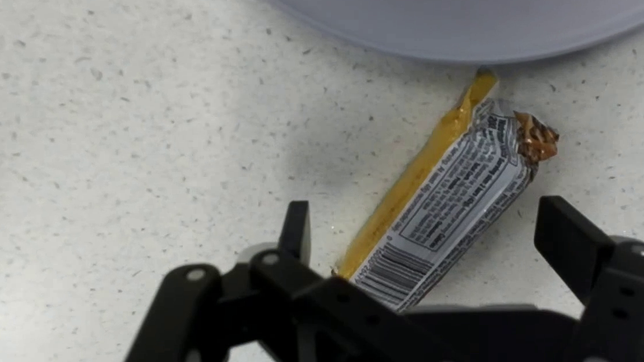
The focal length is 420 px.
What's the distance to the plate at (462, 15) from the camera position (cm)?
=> 14.7 centimeters.
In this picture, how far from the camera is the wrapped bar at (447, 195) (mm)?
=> 167 millimeters.
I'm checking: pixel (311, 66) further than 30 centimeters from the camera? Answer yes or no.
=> No.
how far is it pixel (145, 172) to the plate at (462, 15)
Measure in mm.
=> 143 millimeters.
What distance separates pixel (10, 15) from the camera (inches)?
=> 6.0 inches.
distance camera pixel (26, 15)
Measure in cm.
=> 15.3 centimeters.
